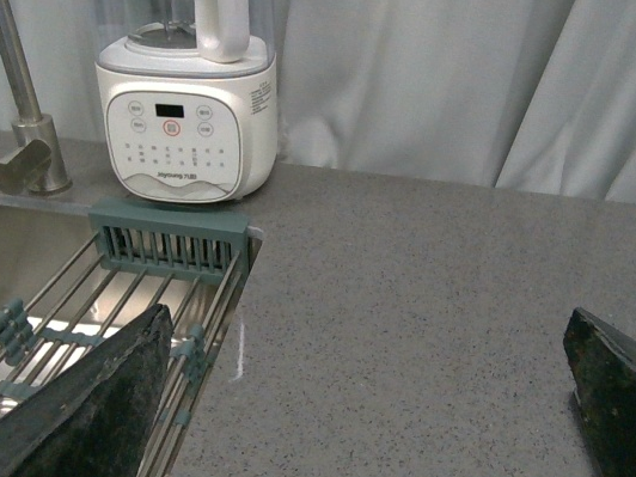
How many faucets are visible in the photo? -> One
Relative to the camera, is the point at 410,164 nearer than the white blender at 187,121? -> No
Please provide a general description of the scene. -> A grey speckled countertop stretches in front of a pale curtain. A white kitchen appliance with a control panel stands at the back left, beside a metal faucet. Below it, a rack of metal rods with green end pieces lies over a sink, and dark gripper fingers are visible at both sides.
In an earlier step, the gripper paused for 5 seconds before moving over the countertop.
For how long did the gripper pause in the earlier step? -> The gripper paused for 5 seconds.
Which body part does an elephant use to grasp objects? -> An elephant uses its trunk to grasp objects.
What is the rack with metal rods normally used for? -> Draining washed items
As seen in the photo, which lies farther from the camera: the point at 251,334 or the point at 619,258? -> Out of the point at 251,334 and the point at 619,258, the one further from the camera is the point at 619,258.
